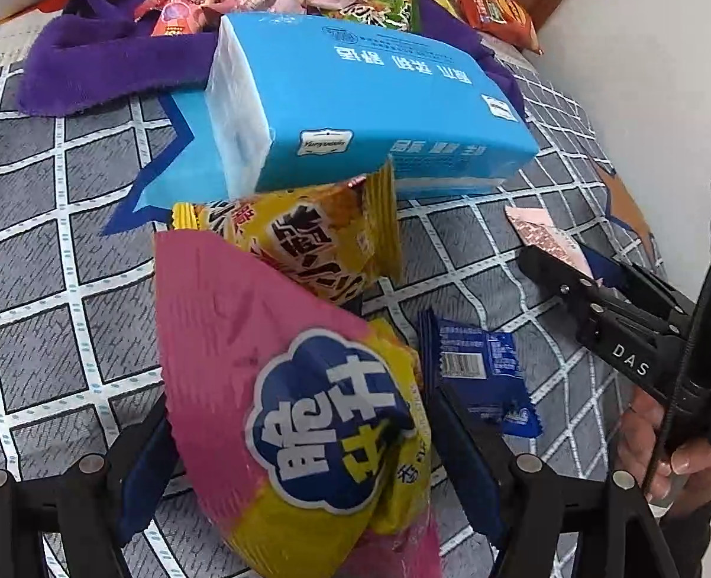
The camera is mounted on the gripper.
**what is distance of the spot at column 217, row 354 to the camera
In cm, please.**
7.8 cm

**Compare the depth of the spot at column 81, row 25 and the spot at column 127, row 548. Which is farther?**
the spot at column 81, row 25

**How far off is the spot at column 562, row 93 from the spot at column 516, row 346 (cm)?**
48.3 cm

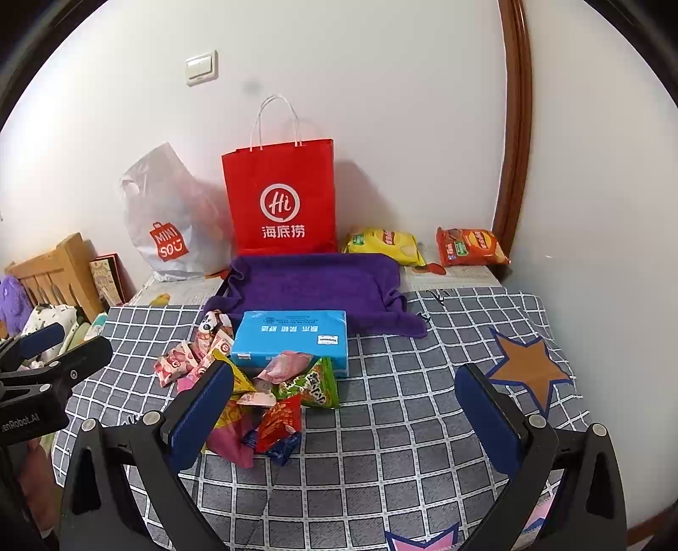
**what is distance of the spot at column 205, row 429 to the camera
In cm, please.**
7.6 cm

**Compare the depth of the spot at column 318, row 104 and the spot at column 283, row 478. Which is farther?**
the spot at column 318, row 104

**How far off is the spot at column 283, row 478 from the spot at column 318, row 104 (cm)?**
68.5 cm

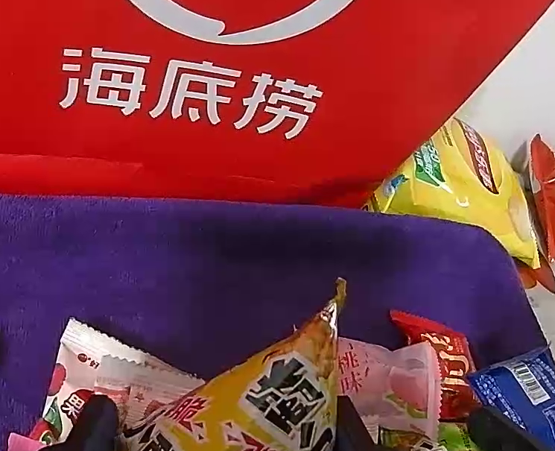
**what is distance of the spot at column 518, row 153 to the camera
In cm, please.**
45.0 cm

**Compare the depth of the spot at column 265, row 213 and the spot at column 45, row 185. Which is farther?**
the spot at column 265, row 213

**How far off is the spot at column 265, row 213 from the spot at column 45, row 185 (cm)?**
9.9 cm

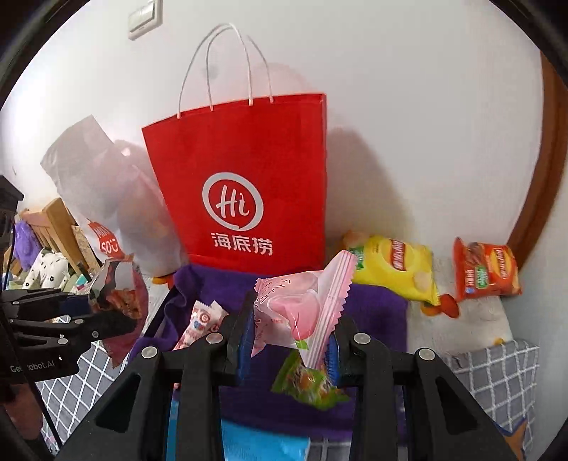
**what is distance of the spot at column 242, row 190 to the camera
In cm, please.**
24.4 cm

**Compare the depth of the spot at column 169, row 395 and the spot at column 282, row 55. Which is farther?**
the spot at column 282, row 55

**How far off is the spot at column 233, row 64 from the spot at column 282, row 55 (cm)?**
7.7 cm

